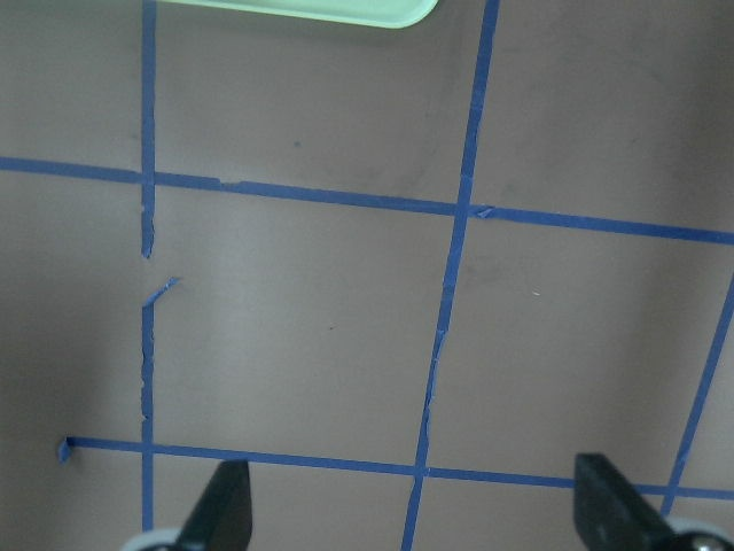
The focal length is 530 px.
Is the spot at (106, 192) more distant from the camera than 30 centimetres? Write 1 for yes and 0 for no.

1

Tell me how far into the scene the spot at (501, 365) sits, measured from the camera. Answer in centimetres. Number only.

45.5

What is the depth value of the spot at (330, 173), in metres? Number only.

0.407

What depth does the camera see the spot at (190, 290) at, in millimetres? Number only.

431

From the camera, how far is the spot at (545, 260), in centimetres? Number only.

43.0

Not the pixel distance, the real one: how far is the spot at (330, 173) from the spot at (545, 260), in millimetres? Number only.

185

